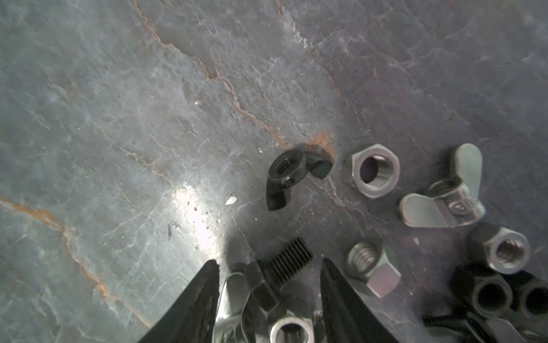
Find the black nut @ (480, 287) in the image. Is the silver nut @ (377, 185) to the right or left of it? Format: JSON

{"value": "left"}

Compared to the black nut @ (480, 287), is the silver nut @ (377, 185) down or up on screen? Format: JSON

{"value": "up"}

